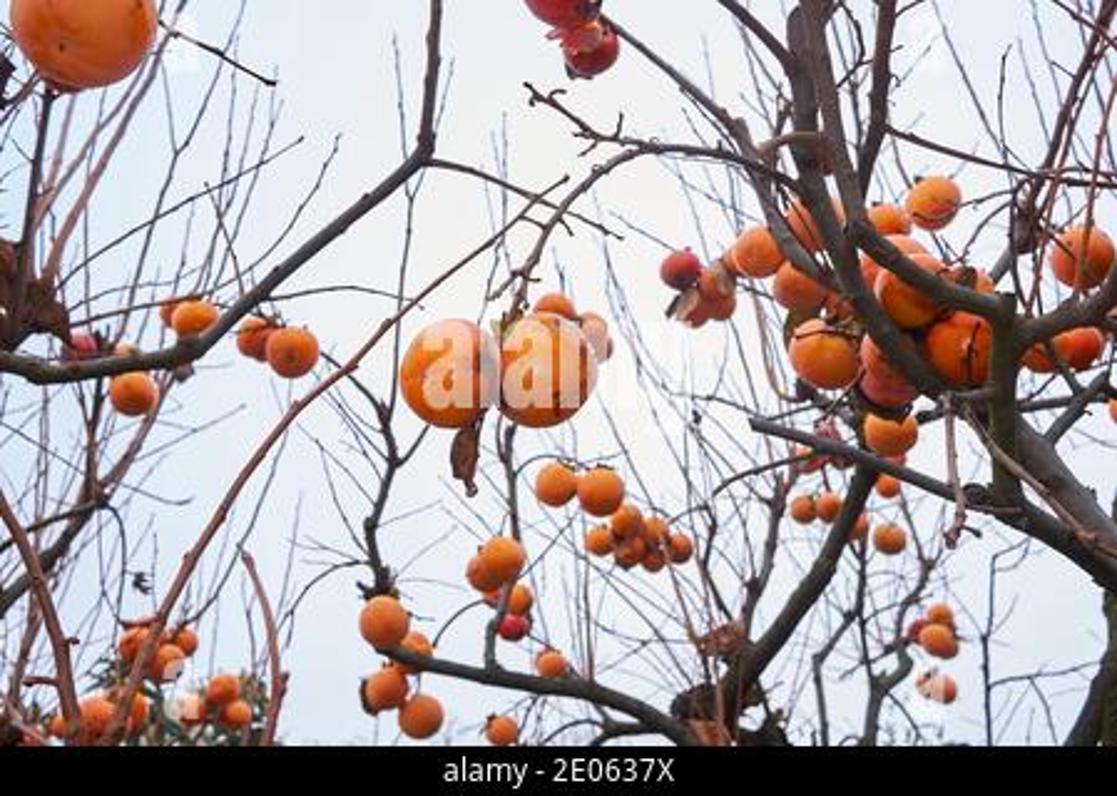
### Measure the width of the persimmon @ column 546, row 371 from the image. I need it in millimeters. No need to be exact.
Approx. 68 mm

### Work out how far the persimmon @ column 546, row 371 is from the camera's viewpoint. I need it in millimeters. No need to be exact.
Approx. 927 mm

